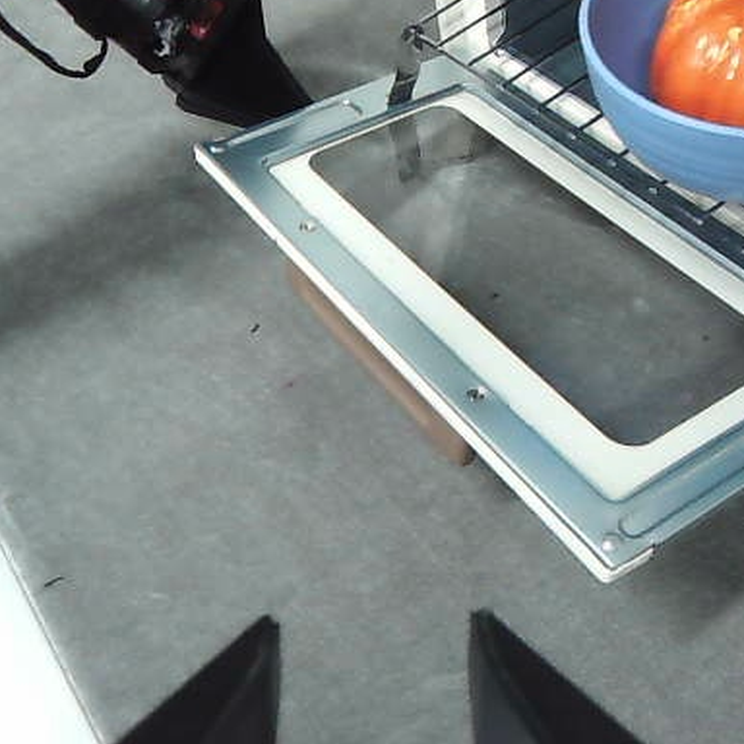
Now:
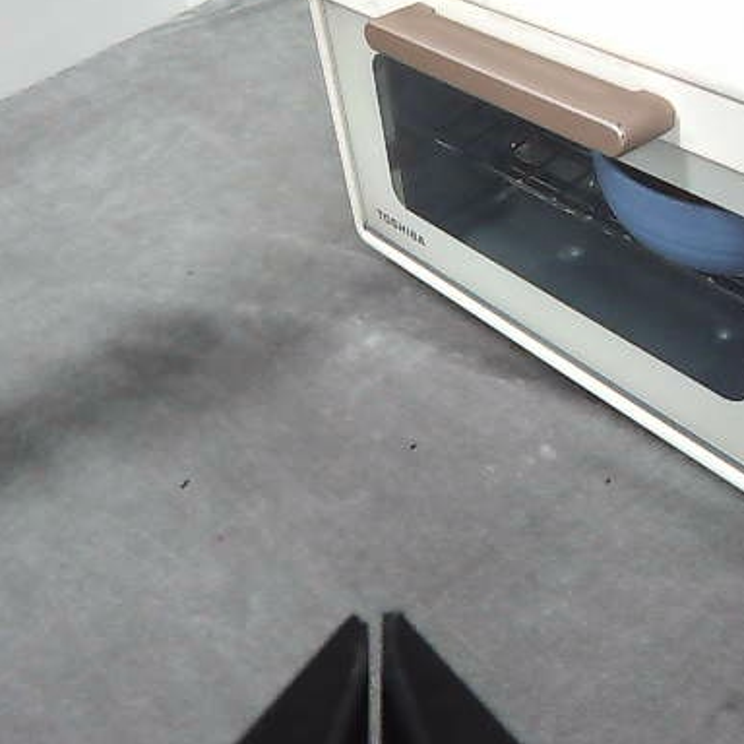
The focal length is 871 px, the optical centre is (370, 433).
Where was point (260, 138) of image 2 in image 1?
out of view
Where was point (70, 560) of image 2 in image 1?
[140, 399]
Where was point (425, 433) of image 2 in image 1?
[508, 281]
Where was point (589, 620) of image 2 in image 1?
hidden
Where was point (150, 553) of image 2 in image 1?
[219, 395]
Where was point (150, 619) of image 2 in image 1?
[219, 459]
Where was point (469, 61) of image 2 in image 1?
out of view
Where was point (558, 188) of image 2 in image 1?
hidden
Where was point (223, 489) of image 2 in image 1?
[294, 334]
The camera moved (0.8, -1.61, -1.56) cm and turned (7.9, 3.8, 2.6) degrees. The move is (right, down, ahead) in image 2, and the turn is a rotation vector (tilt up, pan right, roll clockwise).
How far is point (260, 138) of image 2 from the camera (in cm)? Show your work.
Match in image 1: out of view, so can't triangulate
Depth by eye ≈ 67.1 cm
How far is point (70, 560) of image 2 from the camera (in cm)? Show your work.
Match in image 1: (140, 399)
Lens distortion: small
With the camera's turn undone = (140, 399) rotated by (-7.9, -3.8, -2.6) degrees = (77, 532)
Shift in y = 532 - 560 = -28 px
Pixels from centre = 532 - 433 = 99 px
Depth = (focal length · move down - pixels from centre · move ahead) / shift = (871 · (-1.61) - 99 · (-1.56)) / (-28) = (-1402.31 - (-154.44)) / (-28) = -1247.87 / (-28) = 44.6 cm
